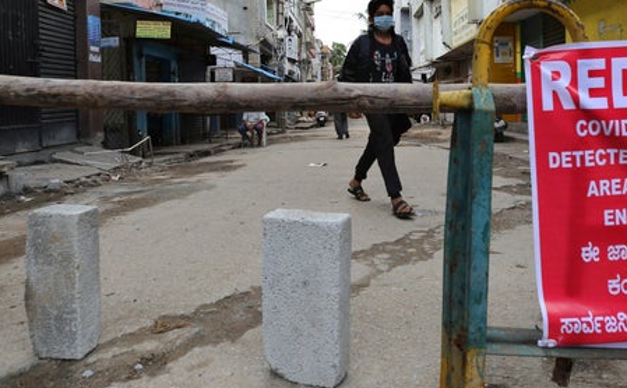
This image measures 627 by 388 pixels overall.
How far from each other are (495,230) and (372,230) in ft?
3.43

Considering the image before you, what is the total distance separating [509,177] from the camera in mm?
7350

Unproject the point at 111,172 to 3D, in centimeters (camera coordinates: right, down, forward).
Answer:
(-316, -36, 895)

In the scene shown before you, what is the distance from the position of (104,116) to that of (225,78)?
5.47 m

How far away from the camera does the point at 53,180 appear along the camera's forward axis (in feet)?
24.3

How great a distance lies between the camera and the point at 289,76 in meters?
38.3

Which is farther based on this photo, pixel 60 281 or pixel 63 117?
pixel 63 117

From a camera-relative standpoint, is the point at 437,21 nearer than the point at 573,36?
No

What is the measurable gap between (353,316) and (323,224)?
0.94 m

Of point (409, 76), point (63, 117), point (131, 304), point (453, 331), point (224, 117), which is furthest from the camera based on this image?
point (224, 117)

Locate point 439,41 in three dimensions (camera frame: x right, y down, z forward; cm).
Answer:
(599, -729, 2451)

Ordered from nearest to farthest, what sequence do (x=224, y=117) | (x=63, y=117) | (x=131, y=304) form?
1. (x=131, y=304)
2. (x=63, y=117)
3. (x=224, y=117)

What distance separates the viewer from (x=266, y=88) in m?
2.02

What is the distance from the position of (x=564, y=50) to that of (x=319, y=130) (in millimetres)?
24412

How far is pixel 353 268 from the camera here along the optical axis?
140 inches

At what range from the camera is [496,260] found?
3575mm

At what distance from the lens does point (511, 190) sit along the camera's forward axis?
6.26 m

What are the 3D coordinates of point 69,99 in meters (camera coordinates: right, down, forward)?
(-0.93, -0.37, 2.18)

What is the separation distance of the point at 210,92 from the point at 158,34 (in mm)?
9962

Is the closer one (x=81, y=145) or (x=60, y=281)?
(x=60, y=281)

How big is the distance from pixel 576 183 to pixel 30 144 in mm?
9309

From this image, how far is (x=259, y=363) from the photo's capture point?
7.64 ft

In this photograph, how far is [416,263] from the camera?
11.8 feet
